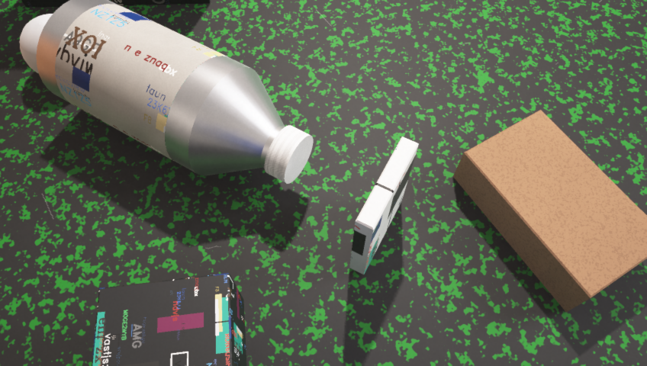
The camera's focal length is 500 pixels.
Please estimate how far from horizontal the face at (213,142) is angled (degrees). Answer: 61 degrees
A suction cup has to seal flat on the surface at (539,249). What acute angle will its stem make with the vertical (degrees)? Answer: 90 degrees
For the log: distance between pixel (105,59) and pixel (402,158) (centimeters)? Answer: 17.0 centimetres
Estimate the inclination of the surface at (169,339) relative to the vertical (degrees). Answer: 90 degrees
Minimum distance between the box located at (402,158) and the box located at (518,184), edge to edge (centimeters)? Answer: 3.8 centimetres
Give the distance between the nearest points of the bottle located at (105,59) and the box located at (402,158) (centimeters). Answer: 4.8 centimetres
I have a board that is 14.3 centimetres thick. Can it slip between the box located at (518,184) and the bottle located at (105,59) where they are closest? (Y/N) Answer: N
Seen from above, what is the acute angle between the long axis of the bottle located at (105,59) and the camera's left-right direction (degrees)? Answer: 31 degrees
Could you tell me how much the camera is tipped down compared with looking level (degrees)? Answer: 62 degrees
